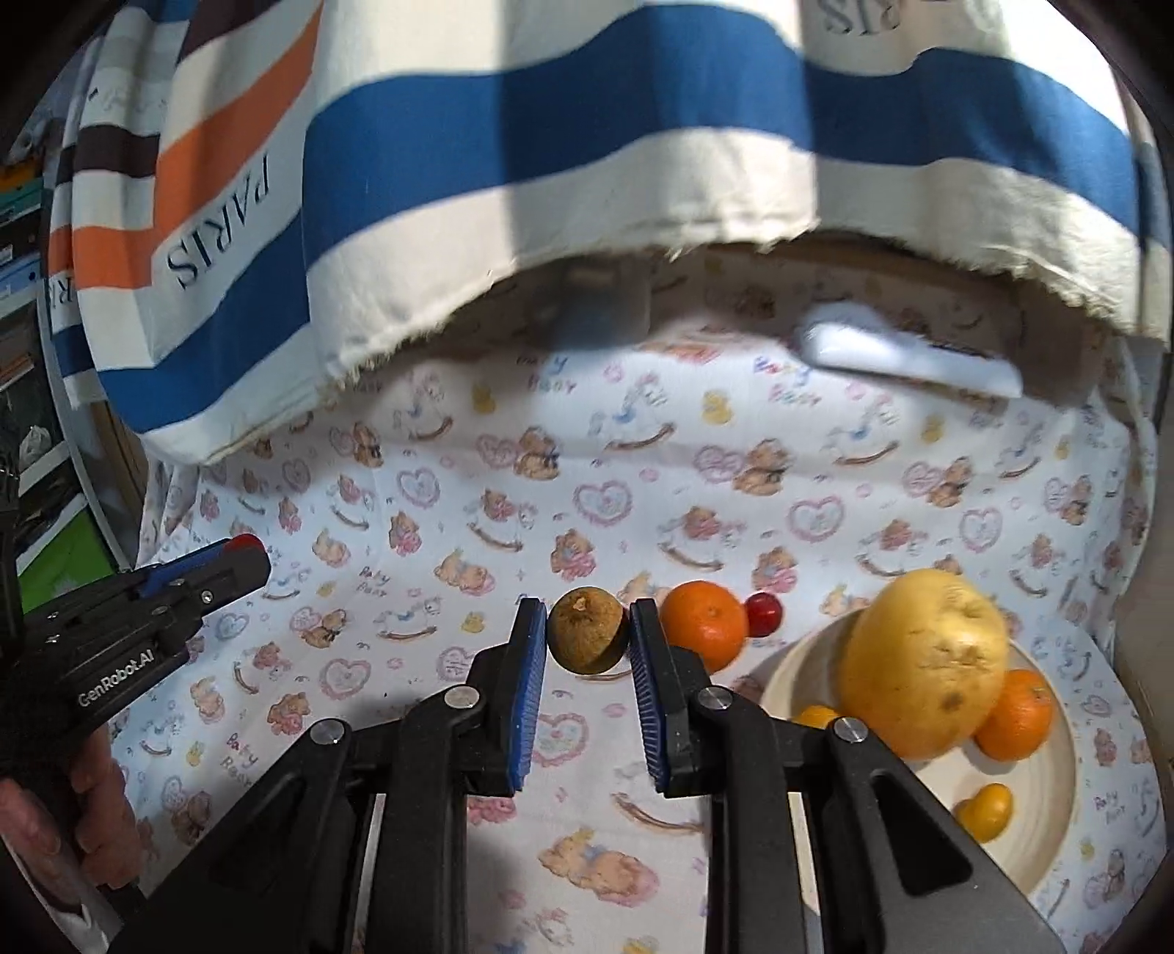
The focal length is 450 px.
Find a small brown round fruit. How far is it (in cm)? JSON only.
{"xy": [588, 627], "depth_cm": 11.4}
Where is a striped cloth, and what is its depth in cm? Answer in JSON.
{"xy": [287, 187], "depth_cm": 16.0}
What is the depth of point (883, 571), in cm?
24.8
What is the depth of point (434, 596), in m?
0.29
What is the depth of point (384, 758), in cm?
6.4
